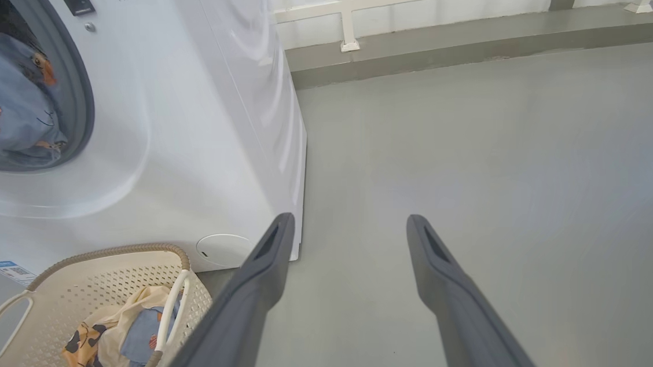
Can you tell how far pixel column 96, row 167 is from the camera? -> Relative to the camera, pixel column 96, row 167 sits at a depth of 37.3 cm.
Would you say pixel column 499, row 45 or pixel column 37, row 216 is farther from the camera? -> Of pixel column 499, row 45 and pixel column 37, row 216, the camera is farther from pixel column 499, row 45.
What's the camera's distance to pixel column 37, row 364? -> Seen from the camera, pixel column 37, row 364 lies at a depth of 42.7 cm.
